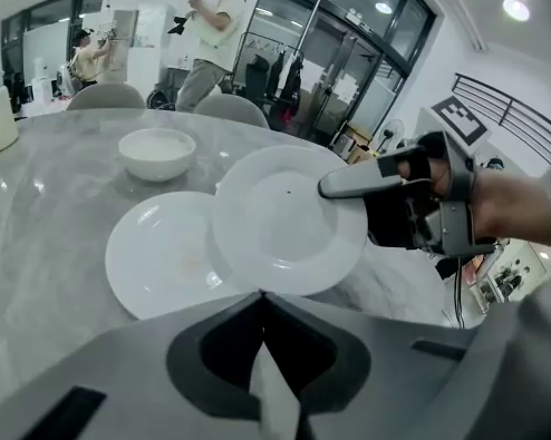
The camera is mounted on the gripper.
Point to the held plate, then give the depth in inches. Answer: 289,218, 6.2 inches
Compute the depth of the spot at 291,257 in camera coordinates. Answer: 5.8 inches
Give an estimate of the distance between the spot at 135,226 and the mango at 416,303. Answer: This image doesn't seem to have a mango in it.
